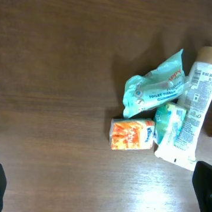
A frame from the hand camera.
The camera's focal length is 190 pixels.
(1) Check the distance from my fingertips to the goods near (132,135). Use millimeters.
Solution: 240 mm
